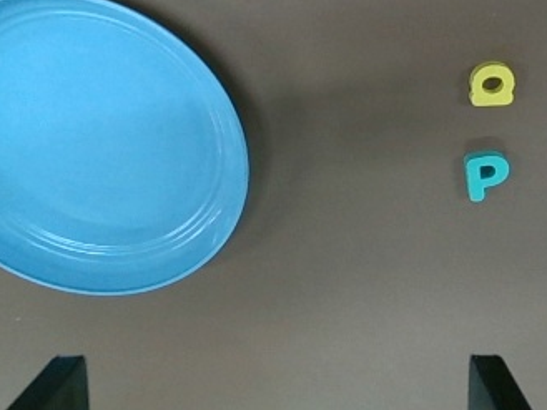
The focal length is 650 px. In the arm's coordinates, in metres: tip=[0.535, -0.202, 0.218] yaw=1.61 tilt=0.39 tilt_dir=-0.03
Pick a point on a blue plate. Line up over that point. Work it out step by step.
Blue plate: pixel (73, 143)
Where the gripper would land: (311, 54)
Offset right in the image ~ -0.143 m
Offset up in the image ~ -0.051 m
Image right, in the arm's axes = (cos(yaw), sin(yaw)) = (cos(1.61), sin(1.61)) = (-0.039, 0.999)
Image up, in the arm's axes = (-sin(yaw), cos(yaw)) = (-0.999, -0.039)
Move = offset right * image right + offset up * image up = -0.143 * (-0.039, 0.999) + (-0.051) * (-0.999, -0.039) = (0.057, -0.141) m
Goal = tip + move = (0.535, -0.202) + (0.057, -0.141) = (0.592, -0.343) m
Length of the move = sqrt(0.057**2 + (-0.141)**2) = 0.152 m
Already lined up (within 0.02 m)? 0.152 >= 0.02, so no
